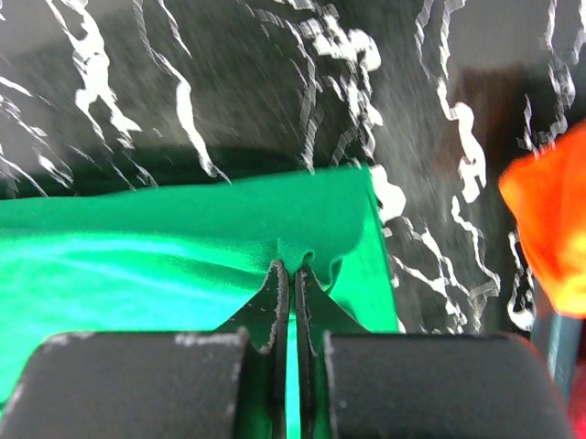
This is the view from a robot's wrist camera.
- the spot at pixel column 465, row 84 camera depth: 18.0 cm
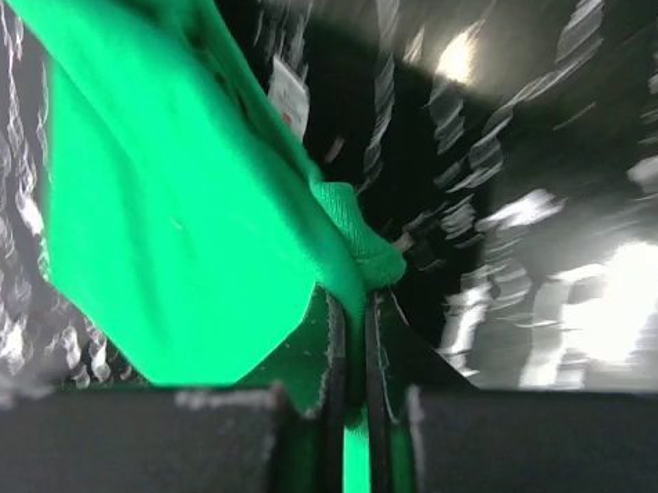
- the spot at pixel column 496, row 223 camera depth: 20.3 cm
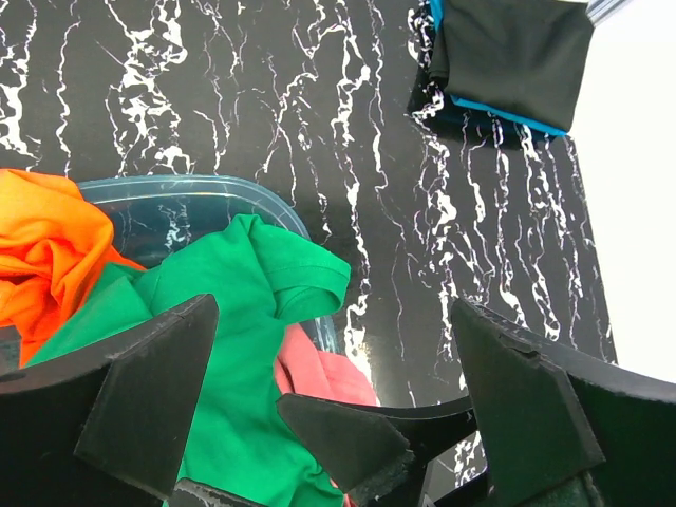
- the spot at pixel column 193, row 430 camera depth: 25.3 cm
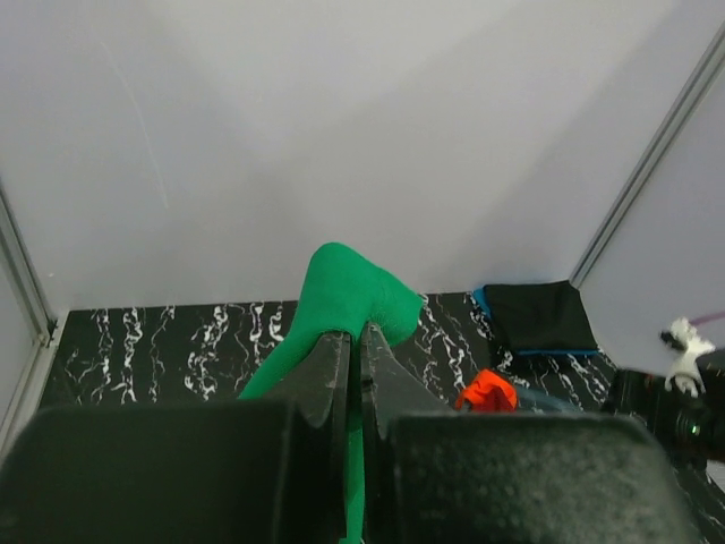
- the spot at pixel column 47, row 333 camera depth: 78.8 cm
